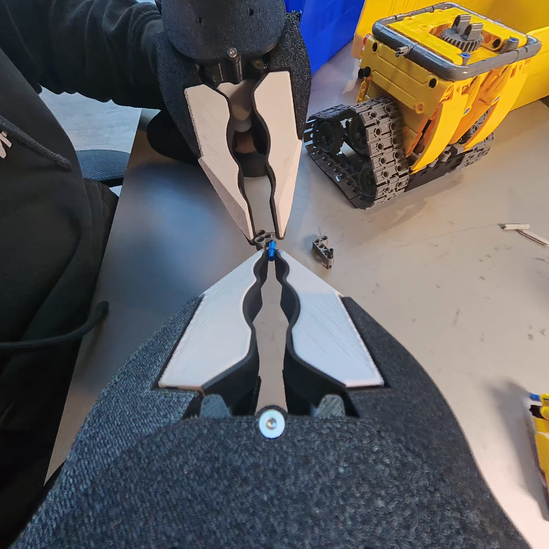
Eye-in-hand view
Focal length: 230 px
Query: What's the distance to point (x=361, y=39) from the camera position (mm)?
Result: about 324 millimeters
Query: Taking point (x=13, y=487) as the closer one, how much farther is point (x=91, y=244) (mm)?
Result: about 65 millimeters
Query: Compared to point (x=72, y=399), how much farther from the lens is point (x=139, y=98) (mm)?
Result: about 106 millimeters
Query: How far does the camera sit from point (x=153, y=177) (mm)?
Result: about 270 millimeters
Query: Point (x=265, y=166) is how far from the camera (mm)?
Result: about 152 millimeters
Query: how far is point (x=153, y=177) from point (x=139, y=98) in real life
In mm, please.
Result: about 97 millimeters
